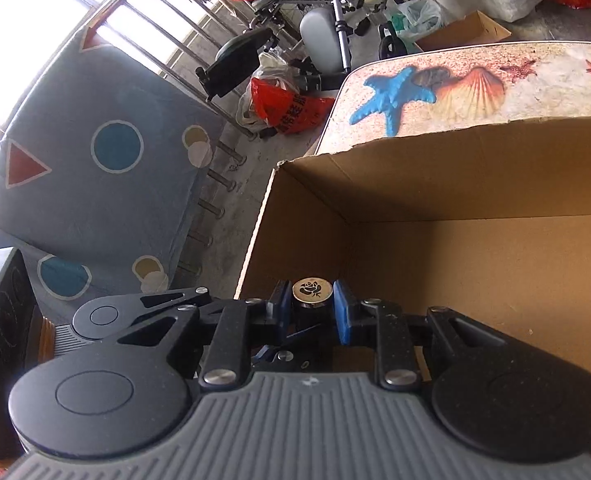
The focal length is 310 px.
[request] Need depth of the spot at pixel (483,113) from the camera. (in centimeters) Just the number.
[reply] 26.2
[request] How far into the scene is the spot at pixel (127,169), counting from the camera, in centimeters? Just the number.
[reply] 107.1
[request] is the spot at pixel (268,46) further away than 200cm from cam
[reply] nope
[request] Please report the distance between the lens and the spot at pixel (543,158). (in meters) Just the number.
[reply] 0.136
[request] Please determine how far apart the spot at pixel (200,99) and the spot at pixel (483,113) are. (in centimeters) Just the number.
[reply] 135.1
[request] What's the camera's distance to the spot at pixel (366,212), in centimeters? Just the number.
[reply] 28.9
